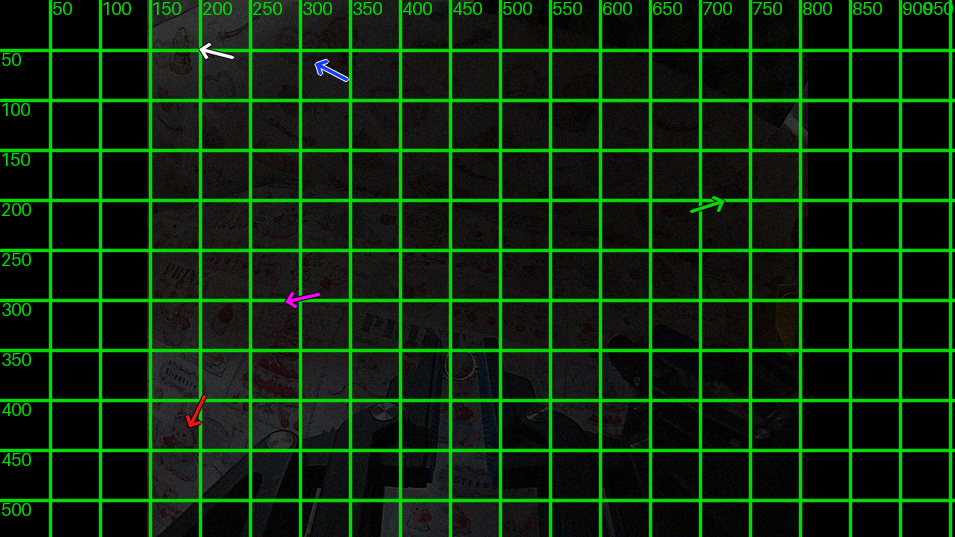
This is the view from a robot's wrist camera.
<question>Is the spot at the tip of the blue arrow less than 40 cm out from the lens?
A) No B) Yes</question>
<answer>B</answer>
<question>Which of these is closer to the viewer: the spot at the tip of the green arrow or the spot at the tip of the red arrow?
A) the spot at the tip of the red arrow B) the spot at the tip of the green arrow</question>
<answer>A</answer>
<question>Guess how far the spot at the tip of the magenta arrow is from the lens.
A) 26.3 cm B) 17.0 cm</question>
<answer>B</answer>
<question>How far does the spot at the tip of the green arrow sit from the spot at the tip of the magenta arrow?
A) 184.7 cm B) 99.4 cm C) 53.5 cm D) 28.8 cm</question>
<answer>D</answer>
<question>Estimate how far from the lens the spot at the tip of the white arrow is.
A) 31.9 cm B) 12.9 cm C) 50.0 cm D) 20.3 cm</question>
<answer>B</answer>
